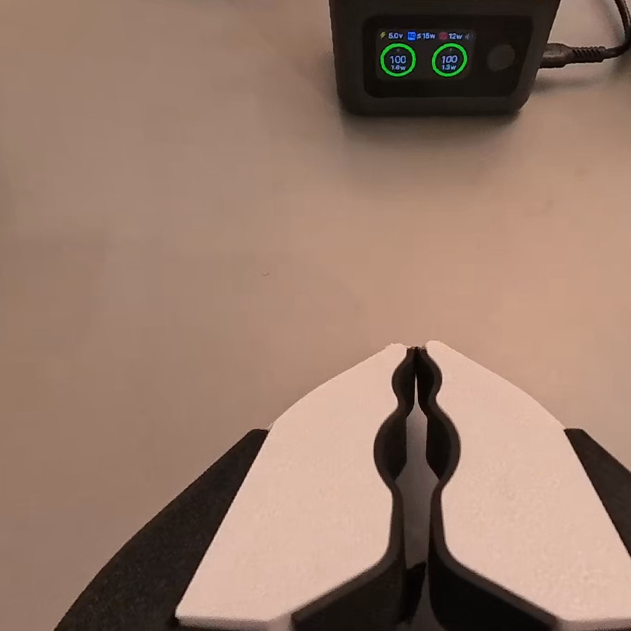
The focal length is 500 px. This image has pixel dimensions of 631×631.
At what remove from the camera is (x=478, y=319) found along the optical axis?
166 millimetres

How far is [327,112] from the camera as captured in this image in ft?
0.702

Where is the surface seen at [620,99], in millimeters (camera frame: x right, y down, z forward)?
(130, -90, 203)

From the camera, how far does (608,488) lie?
0.234ft

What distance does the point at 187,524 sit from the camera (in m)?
0.079

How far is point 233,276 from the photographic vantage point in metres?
0.185

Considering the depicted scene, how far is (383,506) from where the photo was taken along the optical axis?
0.247ft

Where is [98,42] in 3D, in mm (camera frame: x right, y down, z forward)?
(-80, -105, 241)

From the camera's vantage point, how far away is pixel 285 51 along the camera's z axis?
23.1 centimetres

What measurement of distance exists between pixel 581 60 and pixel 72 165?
0.653ft

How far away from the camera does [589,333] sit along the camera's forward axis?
158 millimetres

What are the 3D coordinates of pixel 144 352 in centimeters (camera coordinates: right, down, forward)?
(-5.1, 1.4, 17.5)

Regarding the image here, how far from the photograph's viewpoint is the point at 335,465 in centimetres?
8.6
